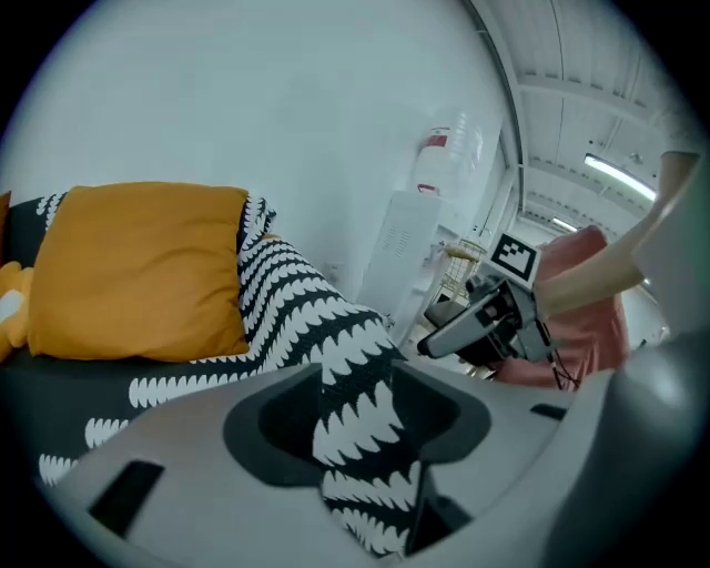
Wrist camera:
The surface at (310, 330) or the surface at (332, 242), farther from camera? Answer in JSON.
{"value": "surface at (332, 242)"}

Kindly provide the distance between the surface at (336, 377) and the surface at (323, 180). [meters] Answer in JSON.
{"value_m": 0.644}

distance from camera to the surface at (293, 216) in meters? Answer in JSON.
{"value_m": 0.572}

I want to know how far the surface at (336, 377) is from the camera. [meters] Answer in JSON.
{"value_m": 0.147}

what is distance of the surface at (398, 210) to the camera
[meters] Answer in JSON.
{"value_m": 0.753}

